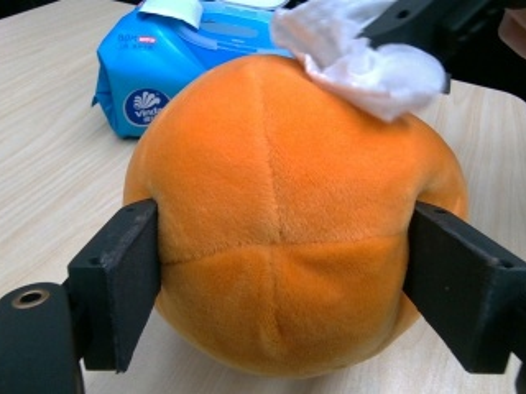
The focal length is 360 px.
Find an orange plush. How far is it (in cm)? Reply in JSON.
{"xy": [285, 181], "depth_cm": 7.4}
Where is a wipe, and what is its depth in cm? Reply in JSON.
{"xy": [390, 77], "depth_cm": 8.4}
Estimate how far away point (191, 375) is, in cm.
15.8
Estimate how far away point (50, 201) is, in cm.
22.8
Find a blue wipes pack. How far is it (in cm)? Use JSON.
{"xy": [160, 50], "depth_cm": 24.0}
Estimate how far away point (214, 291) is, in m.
0.08
